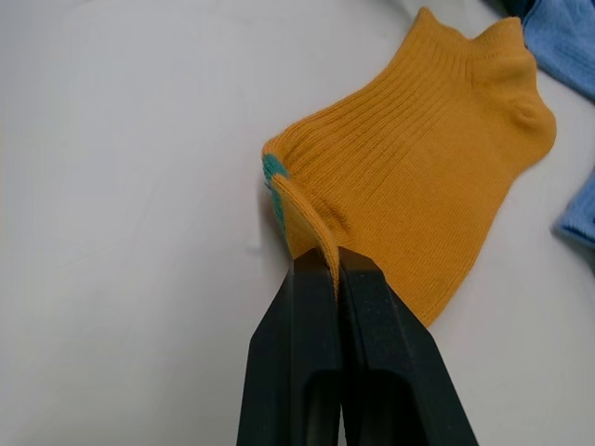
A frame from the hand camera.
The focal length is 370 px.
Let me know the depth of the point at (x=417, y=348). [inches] 2.4 in
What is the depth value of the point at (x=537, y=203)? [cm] 16.8 cm
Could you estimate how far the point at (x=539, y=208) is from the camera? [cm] 16.6 cm
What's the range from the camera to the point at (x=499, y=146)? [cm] 17.6 cm
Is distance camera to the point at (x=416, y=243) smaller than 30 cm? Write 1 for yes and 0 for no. 1
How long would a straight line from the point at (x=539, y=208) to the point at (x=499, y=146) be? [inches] 1.4 in
